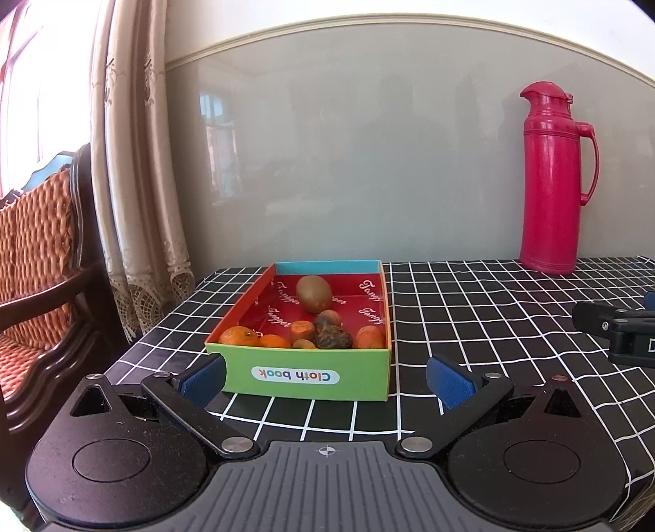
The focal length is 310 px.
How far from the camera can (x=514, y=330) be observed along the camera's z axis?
13.31 inches

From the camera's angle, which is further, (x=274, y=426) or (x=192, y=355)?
(x=192, y=355)

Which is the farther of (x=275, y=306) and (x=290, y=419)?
(x=275, y=306)

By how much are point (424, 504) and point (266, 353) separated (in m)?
0.22

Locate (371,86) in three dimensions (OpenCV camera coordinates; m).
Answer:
(0.094, -0.405, 0.533)

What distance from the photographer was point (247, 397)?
274 mm

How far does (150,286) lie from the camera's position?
0.61 meters

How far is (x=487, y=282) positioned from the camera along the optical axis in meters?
0.49

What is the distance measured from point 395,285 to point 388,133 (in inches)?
12.43

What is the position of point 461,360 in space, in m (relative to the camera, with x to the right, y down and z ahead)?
(0.147, 0.084, 0.302)

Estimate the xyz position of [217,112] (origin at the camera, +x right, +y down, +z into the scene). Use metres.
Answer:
(-0.253, -0.394, 0.598)

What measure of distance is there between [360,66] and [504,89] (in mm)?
317

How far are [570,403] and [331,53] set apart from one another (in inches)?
27.28

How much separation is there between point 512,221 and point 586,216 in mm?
226

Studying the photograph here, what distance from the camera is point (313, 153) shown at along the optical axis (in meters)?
0.60

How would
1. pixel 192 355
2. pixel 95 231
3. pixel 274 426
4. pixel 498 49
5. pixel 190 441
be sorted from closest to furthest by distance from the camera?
pixel 190 441
pixel 274 426
pixel 192 355
pixel 498 49
pixel 95 231

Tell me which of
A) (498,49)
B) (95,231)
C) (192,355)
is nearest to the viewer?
(192,355)

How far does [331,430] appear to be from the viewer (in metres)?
0.23

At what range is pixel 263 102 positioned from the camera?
1.896 ft

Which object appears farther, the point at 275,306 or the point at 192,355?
the point at 275,306

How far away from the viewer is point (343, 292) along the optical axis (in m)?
0.48

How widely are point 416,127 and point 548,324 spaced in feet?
1.48

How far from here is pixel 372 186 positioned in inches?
24.06
